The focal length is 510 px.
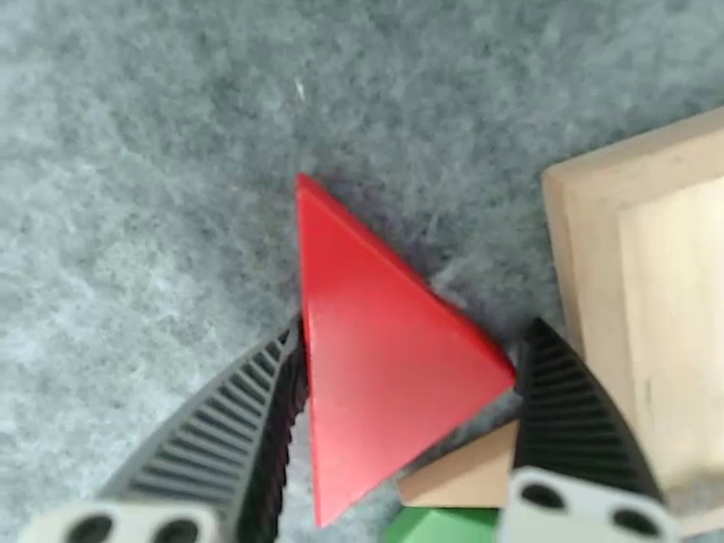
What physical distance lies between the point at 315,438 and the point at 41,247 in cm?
7.1

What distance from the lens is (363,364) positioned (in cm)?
10.9

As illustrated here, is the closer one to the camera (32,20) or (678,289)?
(32,20)

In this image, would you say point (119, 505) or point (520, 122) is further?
point (520, 122)

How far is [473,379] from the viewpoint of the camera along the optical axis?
0.364 ft

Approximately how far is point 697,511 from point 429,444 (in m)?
0.094

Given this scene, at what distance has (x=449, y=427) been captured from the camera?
116 mm

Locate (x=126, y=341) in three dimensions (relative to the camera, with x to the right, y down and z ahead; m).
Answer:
(-0.052, 0.017, 0.119)

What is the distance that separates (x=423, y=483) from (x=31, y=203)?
0.116 meters

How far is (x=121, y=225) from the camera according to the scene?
0.106 m

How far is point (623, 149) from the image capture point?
102 mm

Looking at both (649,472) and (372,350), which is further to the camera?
(372,350)

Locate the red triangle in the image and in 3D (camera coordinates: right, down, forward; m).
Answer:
[373,362], at (0.005, 0.020, 0.108)

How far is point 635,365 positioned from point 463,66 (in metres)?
0.091

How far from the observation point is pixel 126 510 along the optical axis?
0.070m

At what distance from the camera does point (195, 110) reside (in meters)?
0.095

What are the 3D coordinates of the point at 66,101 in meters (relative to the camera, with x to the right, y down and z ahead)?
(-0.051, -0.030, 0.093)

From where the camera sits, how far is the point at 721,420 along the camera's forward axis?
0.146 m
